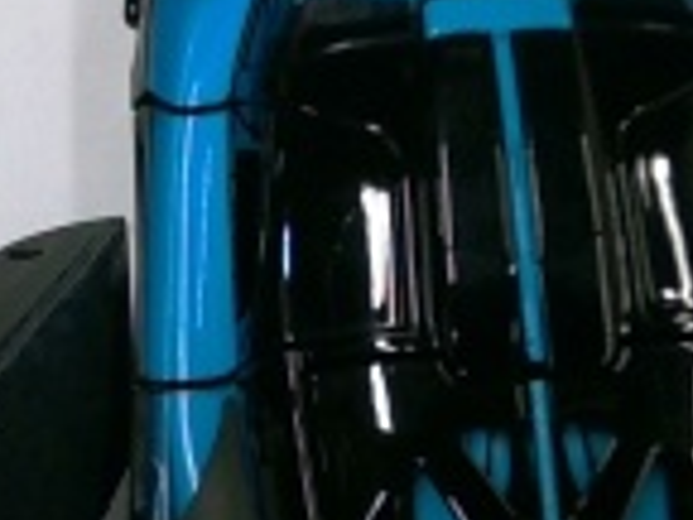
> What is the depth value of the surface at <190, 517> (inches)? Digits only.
3
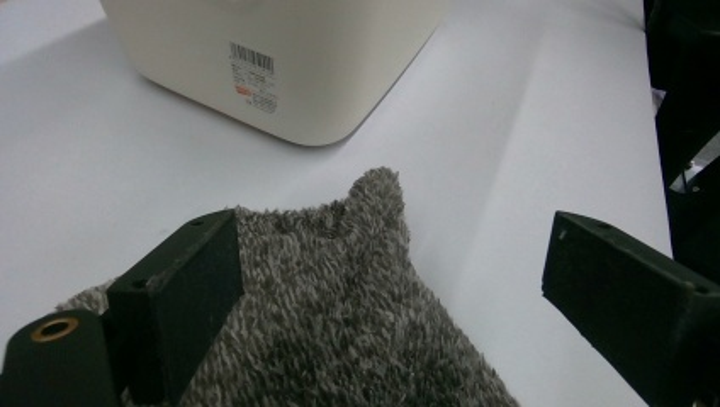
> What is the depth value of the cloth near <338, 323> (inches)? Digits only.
5
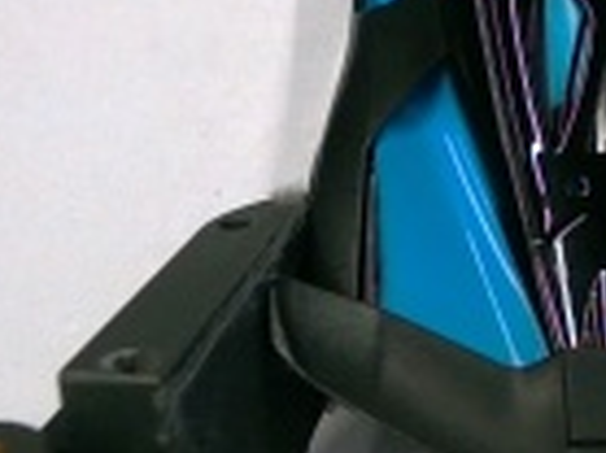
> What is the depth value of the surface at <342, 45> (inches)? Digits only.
5
